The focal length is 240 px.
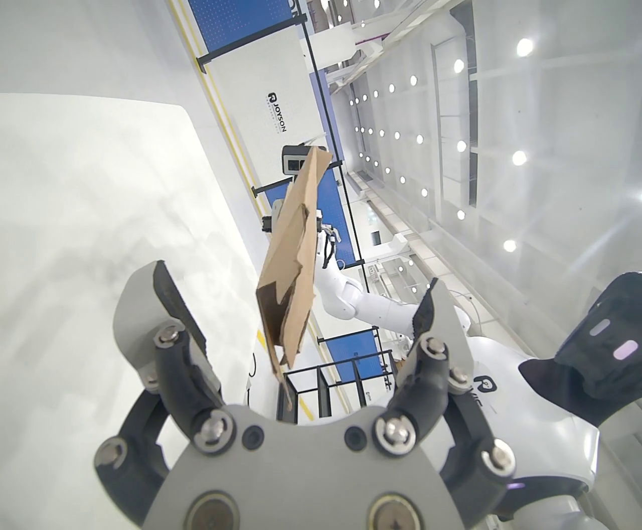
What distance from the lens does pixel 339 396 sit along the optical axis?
366.1 centimetres

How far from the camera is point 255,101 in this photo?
2.574 m

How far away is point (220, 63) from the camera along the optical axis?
7.949ft

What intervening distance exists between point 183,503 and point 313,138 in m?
3.097

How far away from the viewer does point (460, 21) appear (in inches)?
118.28

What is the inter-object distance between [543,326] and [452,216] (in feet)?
7.802

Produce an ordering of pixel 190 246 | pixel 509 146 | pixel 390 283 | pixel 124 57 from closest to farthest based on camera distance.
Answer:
pixel 190 246 → pixel 124 57 → pixel 509 146 → pixel 390 283

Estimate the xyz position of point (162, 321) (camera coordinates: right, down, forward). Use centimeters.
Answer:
(-5.0, 1.8, 8.2)

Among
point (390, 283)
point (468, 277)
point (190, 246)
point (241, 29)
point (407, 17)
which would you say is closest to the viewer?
point (190, 246)

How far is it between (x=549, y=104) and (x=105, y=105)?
3983mm

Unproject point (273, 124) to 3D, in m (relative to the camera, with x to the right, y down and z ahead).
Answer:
(-0.374, -1.636, 2.667)

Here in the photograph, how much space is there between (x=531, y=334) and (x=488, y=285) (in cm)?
99.4

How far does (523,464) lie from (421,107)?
5.623 m

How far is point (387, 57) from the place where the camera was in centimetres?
486.2

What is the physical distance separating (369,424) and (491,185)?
4.638 meters

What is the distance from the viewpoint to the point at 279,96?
100.01 inches

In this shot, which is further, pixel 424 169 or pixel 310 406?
pixel 424 169

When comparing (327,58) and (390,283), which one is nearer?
(327,58)

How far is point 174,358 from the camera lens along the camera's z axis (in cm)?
7.2

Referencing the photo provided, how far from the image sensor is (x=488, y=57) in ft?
9.373

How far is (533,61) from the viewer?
2.372 m

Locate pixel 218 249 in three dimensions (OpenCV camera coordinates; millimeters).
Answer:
(-218, -50, 591)

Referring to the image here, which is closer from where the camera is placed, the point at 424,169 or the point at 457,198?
the point at 457,198
